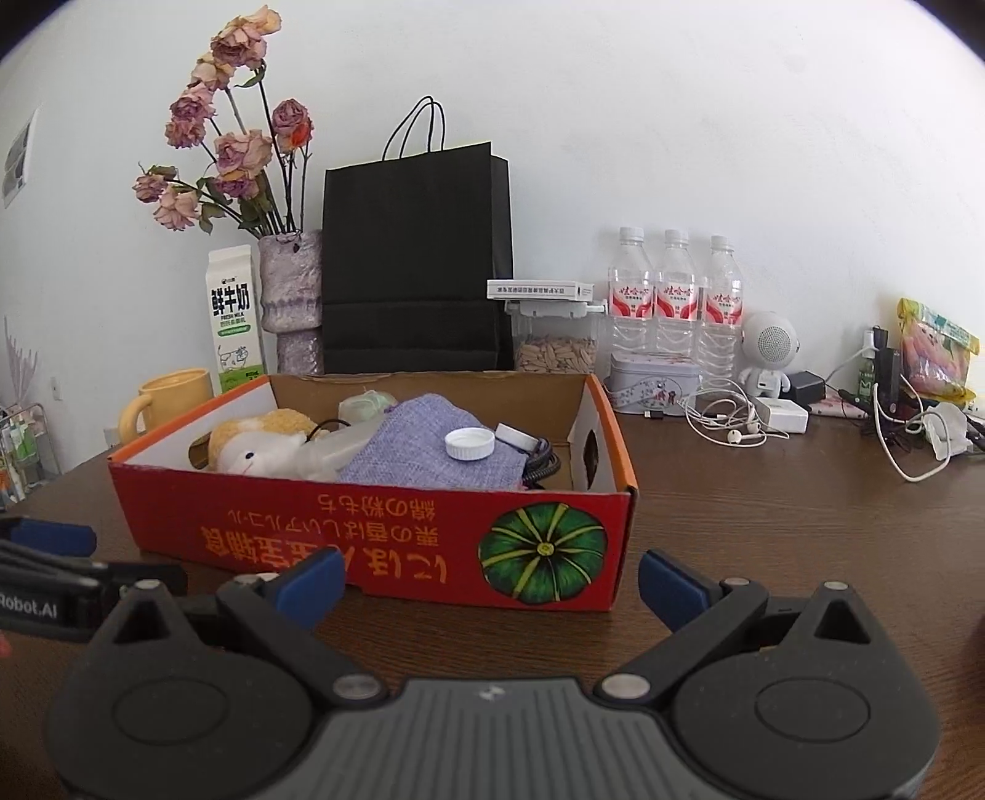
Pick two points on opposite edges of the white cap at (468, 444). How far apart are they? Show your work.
Actual size ~ 3.1 cm
Endpoints: (445, 446), (497, 442)
Apparent size = sqrt((497 - 445)**2 + (446 - 442)**2) = 52 px
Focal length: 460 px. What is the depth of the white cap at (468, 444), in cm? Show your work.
Depth = focal length * actual size / apparent size = 460 * 3.1 / 52 = 27.4 cm
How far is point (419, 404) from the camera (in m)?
0.31
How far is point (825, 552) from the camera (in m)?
0.24
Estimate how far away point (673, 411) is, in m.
0.50
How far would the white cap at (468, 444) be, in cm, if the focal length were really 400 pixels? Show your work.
Depth = focal length * actual size / apparent size = 400 * 3.1 / 52 = 23.8 cm
